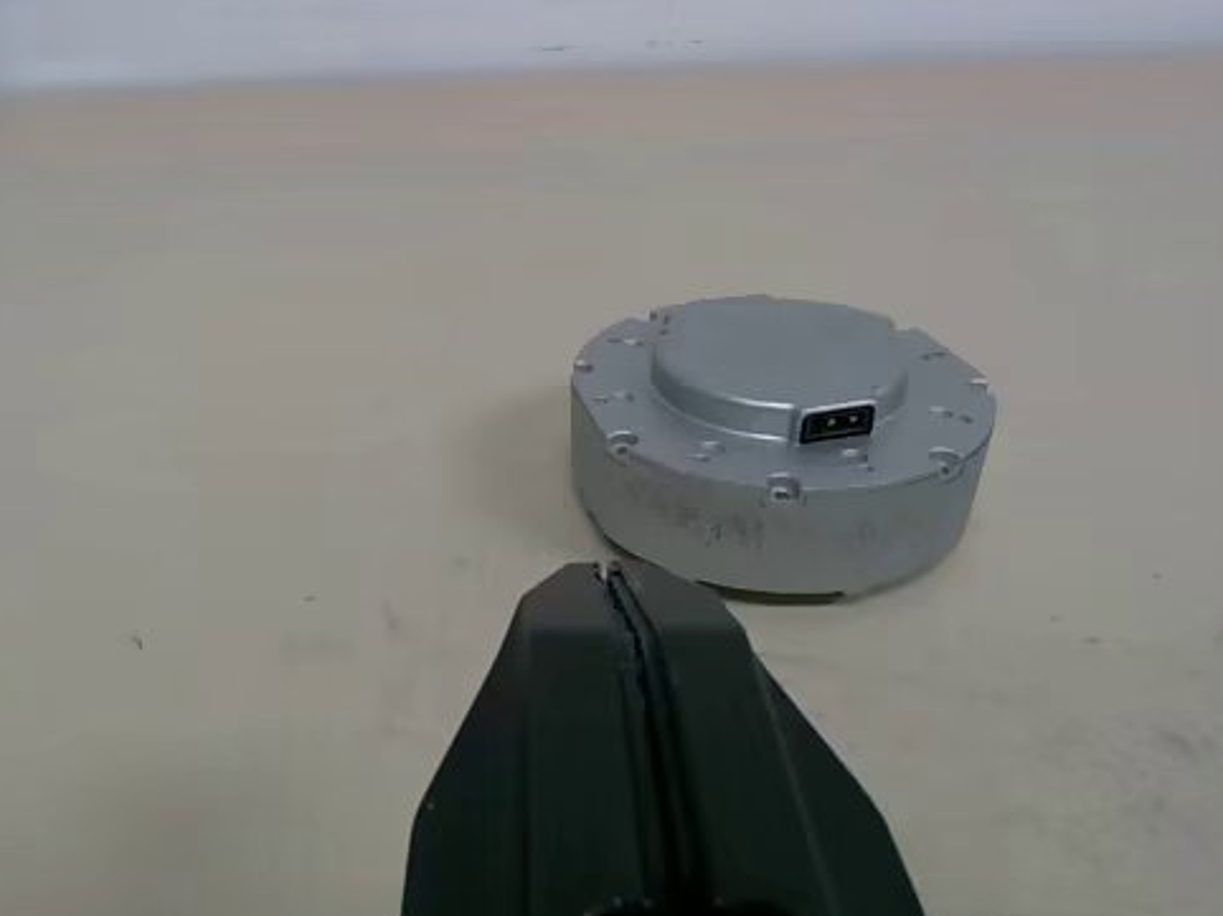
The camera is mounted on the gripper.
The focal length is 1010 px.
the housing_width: 8.2 cm
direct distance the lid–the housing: 3.9 cm
